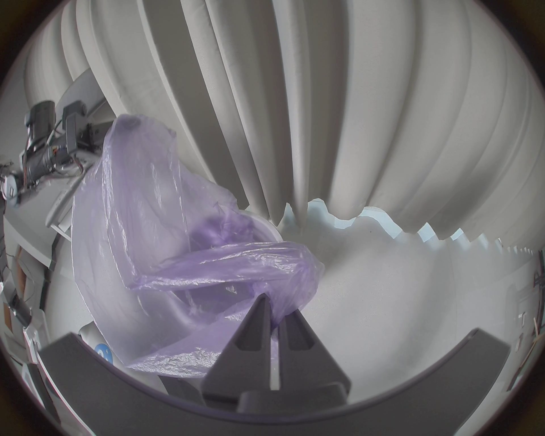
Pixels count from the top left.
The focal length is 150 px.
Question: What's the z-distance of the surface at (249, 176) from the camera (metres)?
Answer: It's about 0.374 m away.

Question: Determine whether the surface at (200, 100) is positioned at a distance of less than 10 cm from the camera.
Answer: no

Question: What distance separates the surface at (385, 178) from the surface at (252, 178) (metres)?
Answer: Just about 0.403 m.

